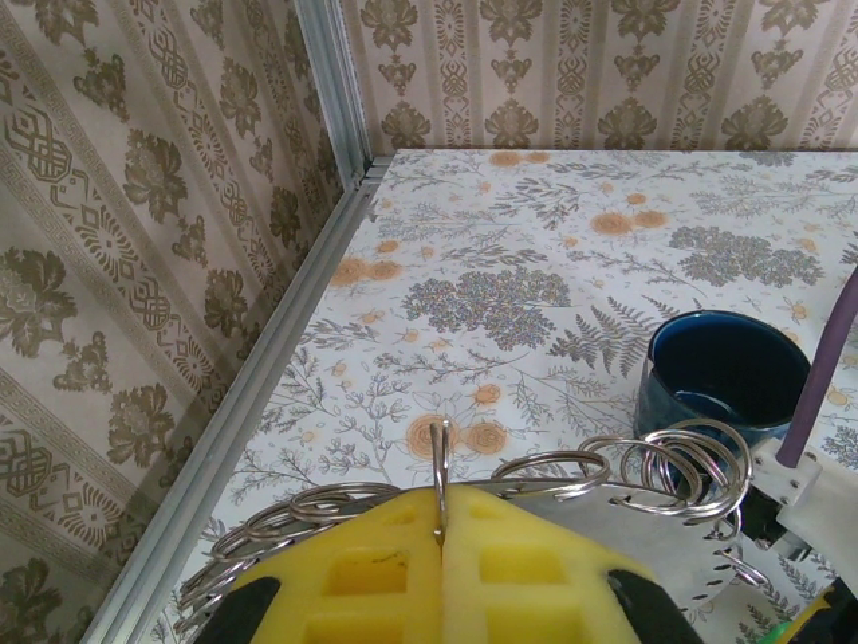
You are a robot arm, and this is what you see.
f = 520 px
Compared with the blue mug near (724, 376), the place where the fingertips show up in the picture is lower.
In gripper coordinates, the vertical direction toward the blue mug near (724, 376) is down.
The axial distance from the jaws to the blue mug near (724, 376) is 23.7 cm.
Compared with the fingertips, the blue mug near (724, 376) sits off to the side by 19.8 cm to the right.
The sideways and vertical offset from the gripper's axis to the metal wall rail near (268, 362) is 15.4 cm to the left and 17.0 cm down.
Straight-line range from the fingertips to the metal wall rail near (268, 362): 41.4 cm.
